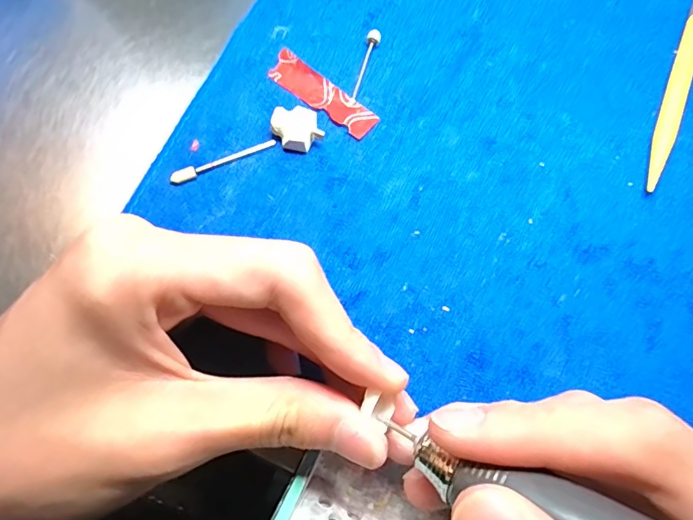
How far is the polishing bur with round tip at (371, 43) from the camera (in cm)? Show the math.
Endpoints: (374, 28), (355, 99)
Real size ≈ 3.5 cm
Size in pixels = √((374 - 355)² + (99 - 28)²) = 73 px
Focal length ≈ 500 px
Distance = focal length · real size / size in pixels = 500 · 3.5 / 73 = 24.0 cm
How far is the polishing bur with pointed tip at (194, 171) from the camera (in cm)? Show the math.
Endpoints: (169, 181), (274, 139)
Real size ≈ 5.0 cm
Size in pixels = √((274 - 169)² + (181 - 139)²) = 113 px
Distance = focal length · real size / size in pixels = 500 · 5.0 / 113 = 22.1 cm
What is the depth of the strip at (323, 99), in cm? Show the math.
Endpoints: (277, 57), (372, 129)
Real size ≈ 5.6 cm
Size in pixels = √((372 - 277)² + (129 - 57)²) = 119 px
Distance = focal length · real size / size in pixels = 500 · 5.6 / 119 = 23.5 cm
